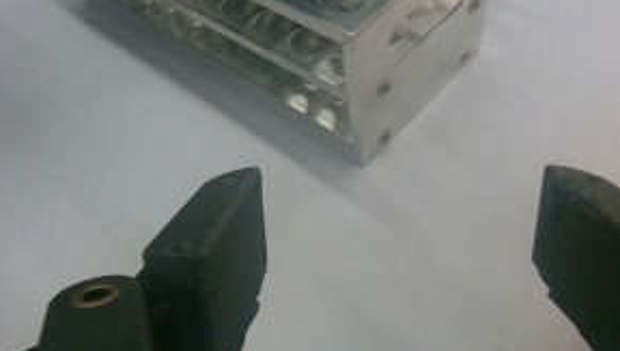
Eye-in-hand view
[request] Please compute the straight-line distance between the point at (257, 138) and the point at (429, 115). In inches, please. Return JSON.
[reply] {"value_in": 3}
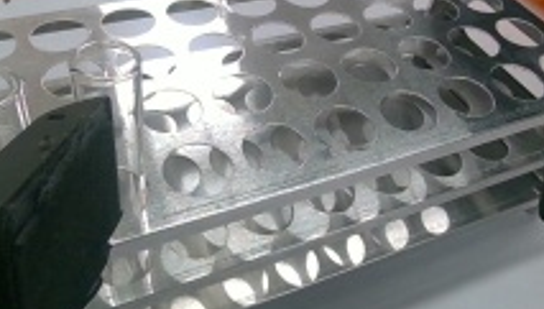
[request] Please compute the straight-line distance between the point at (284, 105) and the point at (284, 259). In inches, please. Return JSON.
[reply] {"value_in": 2}
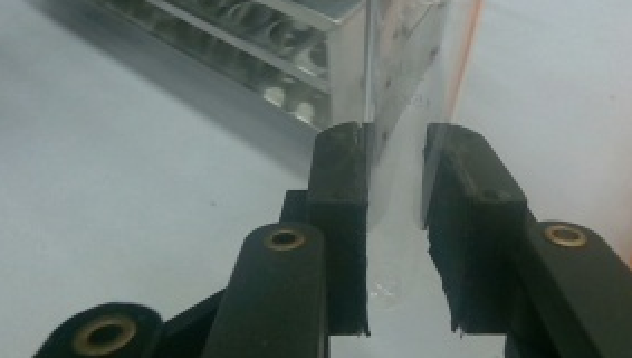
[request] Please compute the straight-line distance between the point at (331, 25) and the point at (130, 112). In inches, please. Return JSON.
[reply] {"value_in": 5}
